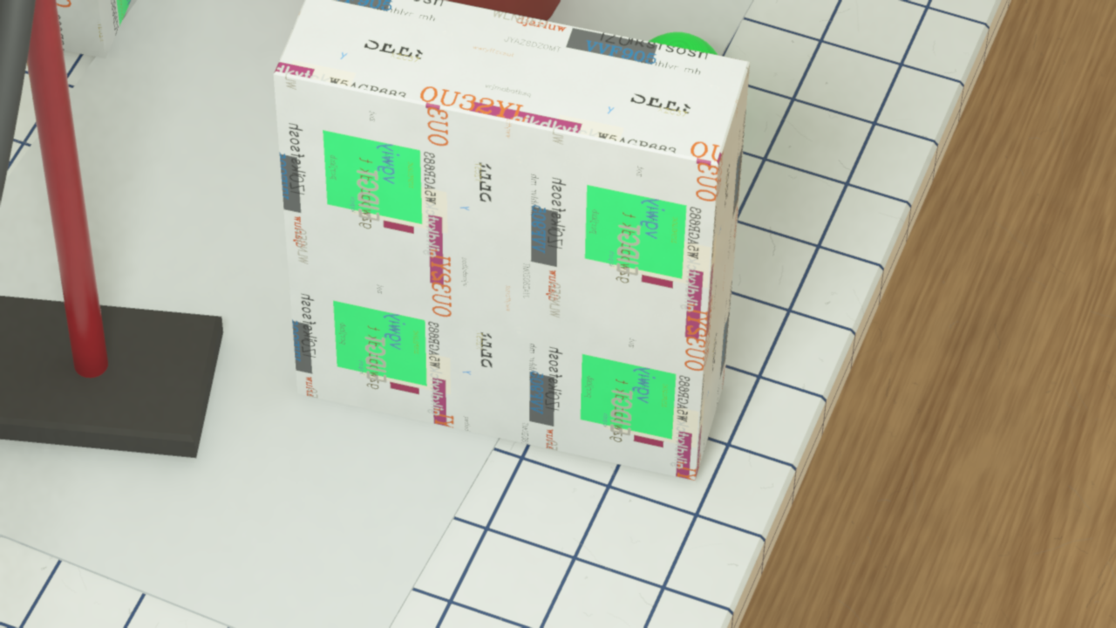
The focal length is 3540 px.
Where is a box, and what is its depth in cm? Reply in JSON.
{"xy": [511, 225], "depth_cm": 135.8}
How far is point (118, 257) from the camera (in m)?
1.53
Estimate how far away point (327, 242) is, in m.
1.40
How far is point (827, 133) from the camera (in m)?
1.58
